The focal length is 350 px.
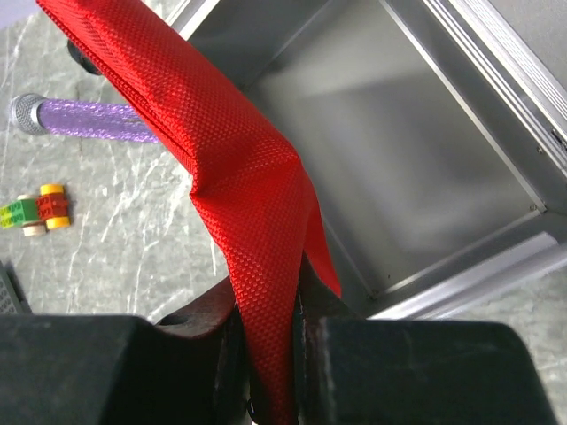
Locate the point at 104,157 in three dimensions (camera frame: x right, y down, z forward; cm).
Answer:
(-24.8, -7.2, 46.2)

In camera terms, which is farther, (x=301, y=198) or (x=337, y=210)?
(x=337, y=210)

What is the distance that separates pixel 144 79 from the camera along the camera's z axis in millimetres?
94

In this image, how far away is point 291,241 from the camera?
0.312ft

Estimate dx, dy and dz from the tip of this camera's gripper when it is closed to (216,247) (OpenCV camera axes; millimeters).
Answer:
(-76, 22, 236)

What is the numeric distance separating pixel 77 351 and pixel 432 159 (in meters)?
0.28

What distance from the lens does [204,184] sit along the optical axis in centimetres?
9.5

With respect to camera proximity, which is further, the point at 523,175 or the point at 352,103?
the point at 352,103

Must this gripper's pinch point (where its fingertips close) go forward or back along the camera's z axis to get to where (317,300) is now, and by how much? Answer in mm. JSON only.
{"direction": "back", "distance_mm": 62}

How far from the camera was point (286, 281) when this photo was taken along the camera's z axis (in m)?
0.09

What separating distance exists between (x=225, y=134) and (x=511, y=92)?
0.14 metres

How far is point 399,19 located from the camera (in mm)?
278

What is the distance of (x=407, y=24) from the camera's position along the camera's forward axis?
273 mm

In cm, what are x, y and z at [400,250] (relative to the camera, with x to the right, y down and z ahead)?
(9.3, 3.3, 29.4)

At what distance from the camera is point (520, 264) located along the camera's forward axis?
6.42 inches

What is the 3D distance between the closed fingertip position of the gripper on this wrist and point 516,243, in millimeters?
118

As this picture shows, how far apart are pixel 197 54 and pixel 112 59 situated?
25 mm

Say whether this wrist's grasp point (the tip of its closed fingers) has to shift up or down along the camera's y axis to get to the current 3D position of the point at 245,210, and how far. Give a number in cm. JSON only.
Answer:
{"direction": "up", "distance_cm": 1.9}

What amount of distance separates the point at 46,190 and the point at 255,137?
0.51 m

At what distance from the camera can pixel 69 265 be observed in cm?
51.4

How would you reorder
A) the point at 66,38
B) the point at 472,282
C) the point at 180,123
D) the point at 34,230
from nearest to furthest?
the point at 180,123, the point at 472,282, the point at 66,38, the point at 34,230

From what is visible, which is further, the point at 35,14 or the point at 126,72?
the point at 35,14

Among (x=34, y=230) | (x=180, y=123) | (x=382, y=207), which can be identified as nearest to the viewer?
(x=180, y=123)

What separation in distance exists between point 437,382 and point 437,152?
0.899ft

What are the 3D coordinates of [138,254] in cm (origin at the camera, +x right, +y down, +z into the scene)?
(-19.3, 5.6, 44.4)

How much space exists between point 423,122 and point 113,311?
452 millimetres

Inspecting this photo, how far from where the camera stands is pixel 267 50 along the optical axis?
0.31m
